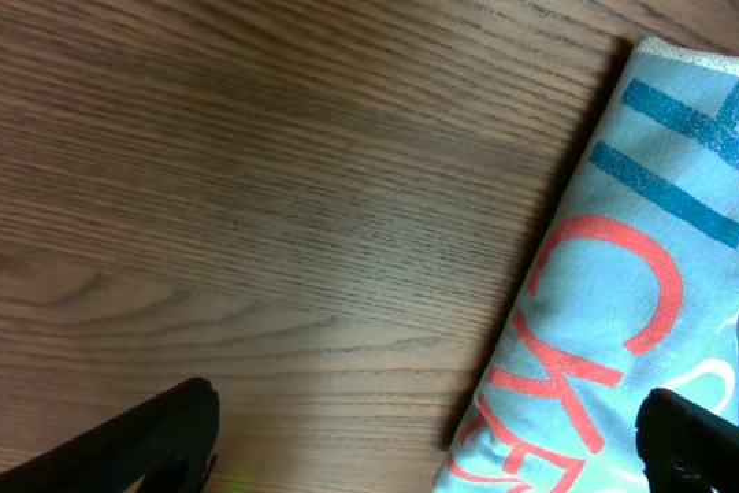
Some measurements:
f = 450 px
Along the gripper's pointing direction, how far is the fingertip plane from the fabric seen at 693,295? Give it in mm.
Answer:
57 mm more.
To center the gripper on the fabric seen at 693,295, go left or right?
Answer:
The answer is right.
